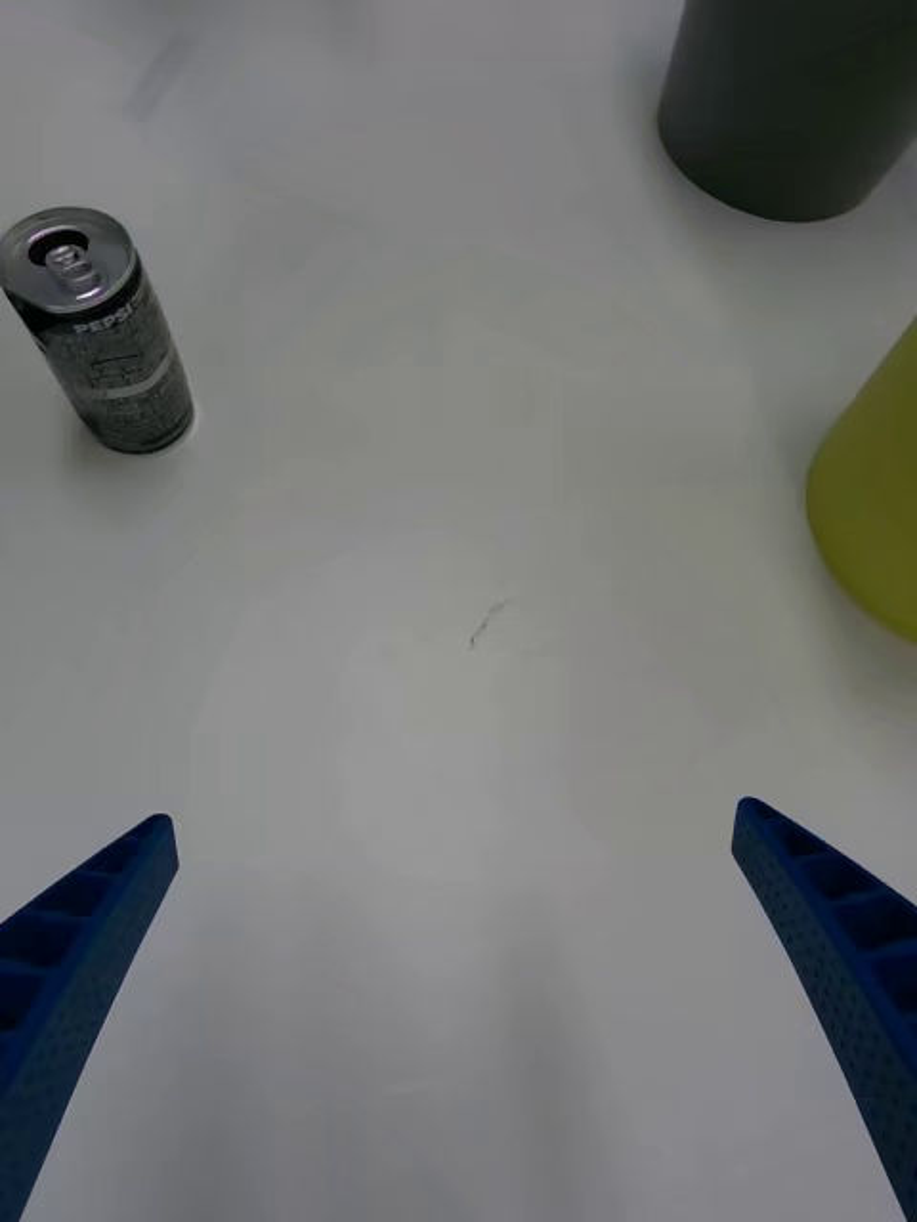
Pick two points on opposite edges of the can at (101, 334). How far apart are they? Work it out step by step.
True size ≈ 10.8 cm
Opposite edges: (41, 213), (159, 450)
Apparent size = √((159 − 41)² + (450 − 213)²) = 265 px
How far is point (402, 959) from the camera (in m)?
0.293
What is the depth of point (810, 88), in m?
0.401
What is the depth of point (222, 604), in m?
0.339
